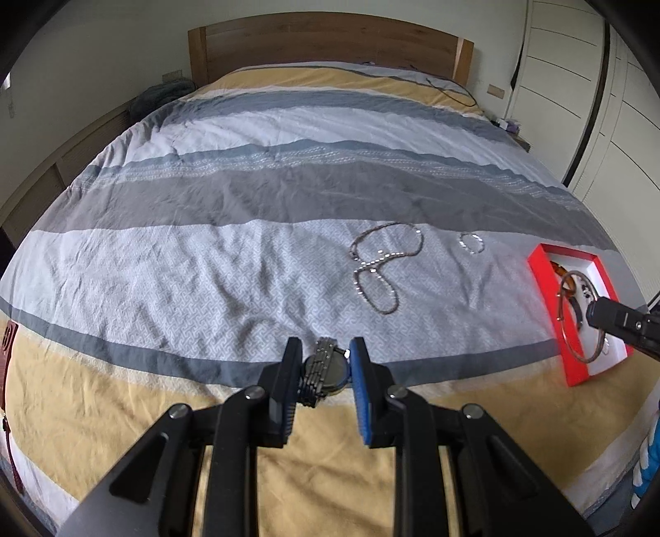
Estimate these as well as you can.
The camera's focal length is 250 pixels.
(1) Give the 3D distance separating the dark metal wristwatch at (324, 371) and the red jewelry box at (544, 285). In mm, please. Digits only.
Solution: 338
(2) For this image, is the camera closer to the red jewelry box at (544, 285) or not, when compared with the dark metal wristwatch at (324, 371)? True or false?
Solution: False.
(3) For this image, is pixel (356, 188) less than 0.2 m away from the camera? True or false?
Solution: False.
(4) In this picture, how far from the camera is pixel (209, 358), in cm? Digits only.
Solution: 19.9
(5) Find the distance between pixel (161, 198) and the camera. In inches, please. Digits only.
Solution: 13.7
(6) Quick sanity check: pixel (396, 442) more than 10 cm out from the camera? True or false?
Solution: False.
